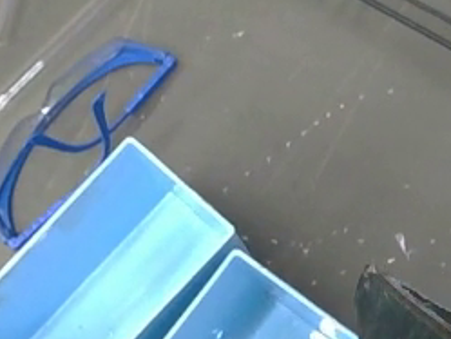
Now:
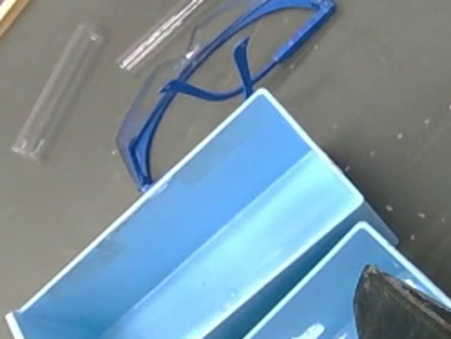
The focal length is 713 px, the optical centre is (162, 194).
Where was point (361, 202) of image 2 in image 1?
[232, 232]
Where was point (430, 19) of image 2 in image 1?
[261, 69]
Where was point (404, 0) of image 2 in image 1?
[237, 54]
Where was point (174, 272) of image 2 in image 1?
[51, 320]
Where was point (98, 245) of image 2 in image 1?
out of view
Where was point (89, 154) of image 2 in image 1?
out of view
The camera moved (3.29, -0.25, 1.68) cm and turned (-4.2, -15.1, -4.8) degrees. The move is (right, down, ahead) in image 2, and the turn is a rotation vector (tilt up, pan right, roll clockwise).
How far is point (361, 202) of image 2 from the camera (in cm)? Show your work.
Match in image 1: (232, 232)
Lens distortion: small
Corrected for the turn = (232, 232) rotated by (4.2, 15.1, 4.8) degrees = (430, 195)
Parallax in x = 430 - 361 = 69 px
Pixels from centre = 430 - 162 = 268 px
Depth = (focal length * move right - pixels from centre * move ahead) / parallax = (713 * 3.29 - 268 * 1.68) / 69 = (2345.77 - 450.24) / 69 = 1895.53 / 69 = 27.5 cm
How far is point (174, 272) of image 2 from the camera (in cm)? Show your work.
Match in image 1: (51, 320)
Lens distortion: small
Corrected for the turn = (51, 320) rotated by (4.2, 15.1, 4.8) degrees = (232, 264)
Parallax in x = 232 - 174 = 58 px
Pixels from centre = 232 - 162 = 70 px
Depth = (focal length * move right - pixels from centre * move ahead) / parallax = (713 * 3.29 - 70 * 1.68) / 58 = (2345.77 - 117.6) / 58 = 2228.17 / 58 = 38.4 cm
